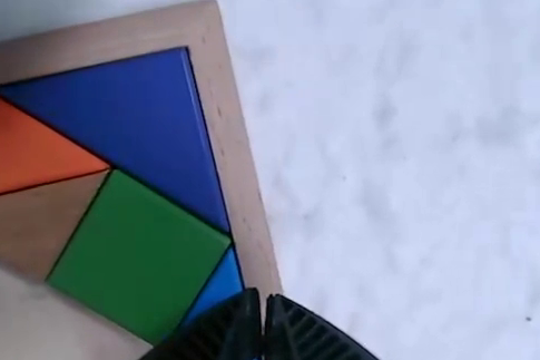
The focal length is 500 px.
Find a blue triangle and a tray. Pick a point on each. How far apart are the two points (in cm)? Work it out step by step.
Blue triangle: pixel (128, 113), depth ≈ 13.2 cm
Tray: pixel (239, 196), depth ≈ 13.8 cm
Difference in the image plane ≈ 3.6 cm
Depth difference = 13.8 − 13.2 = 0.6 cm
Straight-line distance = √(difference in the image plane² + depth difference²) = √(3.6² + 0.6²) = 3.6 cm
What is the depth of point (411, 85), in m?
0.143
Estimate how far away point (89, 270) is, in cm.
13.8
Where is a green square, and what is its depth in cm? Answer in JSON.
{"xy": [138, 253], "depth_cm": 13.7}
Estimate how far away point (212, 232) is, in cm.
13.7
